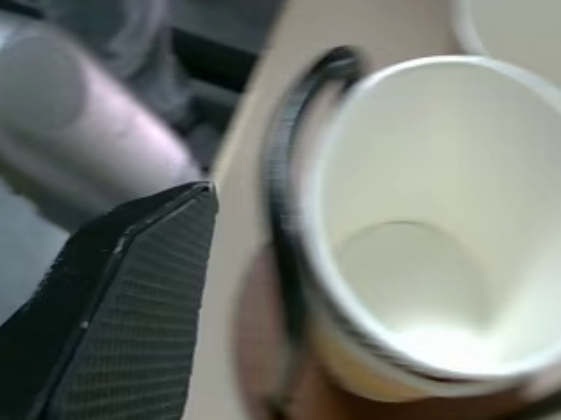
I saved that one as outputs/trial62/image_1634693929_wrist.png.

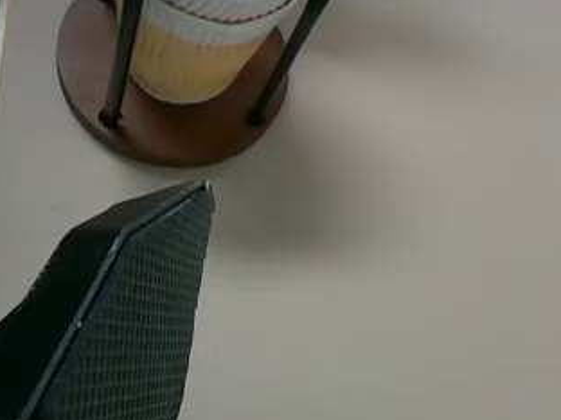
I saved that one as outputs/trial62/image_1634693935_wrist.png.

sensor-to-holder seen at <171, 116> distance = 32.9 cm
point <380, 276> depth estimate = 34.5 cm
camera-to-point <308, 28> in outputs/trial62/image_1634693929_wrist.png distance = 30.2 cm
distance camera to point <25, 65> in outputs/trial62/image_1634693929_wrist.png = 40.3 cm
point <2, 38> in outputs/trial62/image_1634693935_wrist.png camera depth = 32.5 cm
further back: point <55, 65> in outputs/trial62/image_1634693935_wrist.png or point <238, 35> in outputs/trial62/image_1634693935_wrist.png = point <55, 65> in outputs/trial62/image_1634693935_wrist.png
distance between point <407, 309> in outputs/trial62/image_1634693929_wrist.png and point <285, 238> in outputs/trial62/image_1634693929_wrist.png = 11.9 cm
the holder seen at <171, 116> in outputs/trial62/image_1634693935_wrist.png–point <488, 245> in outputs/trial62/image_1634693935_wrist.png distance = 17.3 cm
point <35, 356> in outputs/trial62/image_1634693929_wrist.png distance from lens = 6.6 cm
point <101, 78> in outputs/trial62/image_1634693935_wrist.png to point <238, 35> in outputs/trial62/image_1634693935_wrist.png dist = 9.1 cm
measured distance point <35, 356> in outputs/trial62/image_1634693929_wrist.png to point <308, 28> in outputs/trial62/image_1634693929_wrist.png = 25.5 cm
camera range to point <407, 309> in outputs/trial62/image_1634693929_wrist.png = 24.6 cm
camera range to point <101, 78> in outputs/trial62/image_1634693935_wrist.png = 32.4 cm
